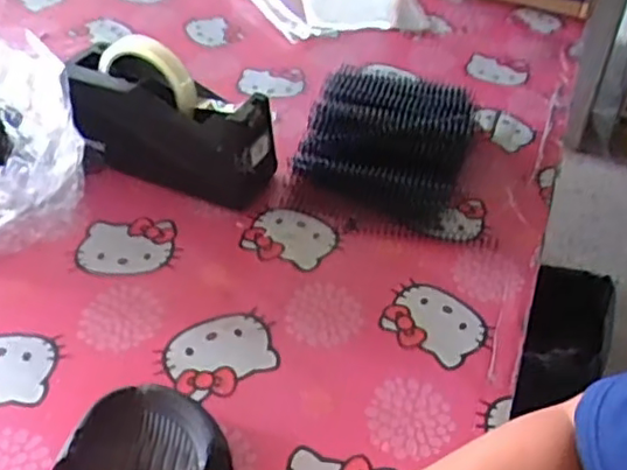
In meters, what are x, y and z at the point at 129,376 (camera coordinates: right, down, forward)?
(-0.134, 0.103, 0.526)

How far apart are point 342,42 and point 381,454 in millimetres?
637

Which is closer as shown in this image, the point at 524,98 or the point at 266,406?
the point at 266,406

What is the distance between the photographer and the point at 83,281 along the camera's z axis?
1.955 ft

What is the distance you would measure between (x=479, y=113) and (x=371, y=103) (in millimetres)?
157

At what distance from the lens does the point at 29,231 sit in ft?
1.885

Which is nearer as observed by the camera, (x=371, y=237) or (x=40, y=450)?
(x=40, y=450)

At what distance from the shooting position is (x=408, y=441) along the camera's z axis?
0.497 meters

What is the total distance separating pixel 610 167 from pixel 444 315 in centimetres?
173.6

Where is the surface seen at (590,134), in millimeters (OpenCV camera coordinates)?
(943, -342, 2431)

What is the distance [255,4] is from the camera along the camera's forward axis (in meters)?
1.016

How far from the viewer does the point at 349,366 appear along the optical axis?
1.793ft

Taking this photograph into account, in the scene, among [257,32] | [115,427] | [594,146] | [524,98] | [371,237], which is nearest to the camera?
[115,427]

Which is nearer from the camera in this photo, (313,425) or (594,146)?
(313,425)

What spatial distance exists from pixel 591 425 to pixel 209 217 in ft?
1.295

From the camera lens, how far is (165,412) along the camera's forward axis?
1.578 ft

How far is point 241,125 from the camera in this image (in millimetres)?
639

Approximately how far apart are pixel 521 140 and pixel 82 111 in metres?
0.470

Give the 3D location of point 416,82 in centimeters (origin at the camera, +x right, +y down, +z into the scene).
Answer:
(11.5, -17.2, 80.4)

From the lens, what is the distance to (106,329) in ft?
1.829

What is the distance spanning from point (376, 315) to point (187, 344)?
0.506ft

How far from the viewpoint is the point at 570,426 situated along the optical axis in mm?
393

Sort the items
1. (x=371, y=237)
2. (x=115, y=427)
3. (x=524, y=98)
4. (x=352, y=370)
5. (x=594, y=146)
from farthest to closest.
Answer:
(x=594, y=146), (x=524, y=98), (x=371, y=237), (x=352, y=370), (x=115, y=427)
